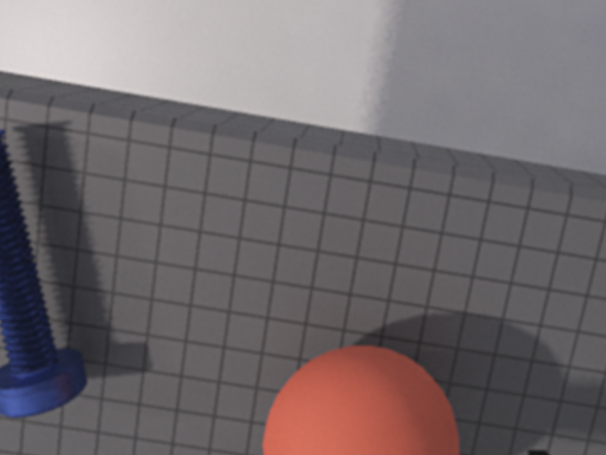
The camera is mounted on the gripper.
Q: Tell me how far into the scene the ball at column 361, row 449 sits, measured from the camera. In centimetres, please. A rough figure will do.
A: 13 cm
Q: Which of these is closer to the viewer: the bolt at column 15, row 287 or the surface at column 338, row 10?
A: the bolt at column 15, row 287
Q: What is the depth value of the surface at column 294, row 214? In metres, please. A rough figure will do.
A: 0.16 m
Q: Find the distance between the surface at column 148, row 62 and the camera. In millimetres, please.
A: 785 mm
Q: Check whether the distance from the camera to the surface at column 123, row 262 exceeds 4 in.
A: yes
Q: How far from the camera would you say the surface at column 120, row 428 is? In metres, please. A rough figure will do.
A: 0.18 m
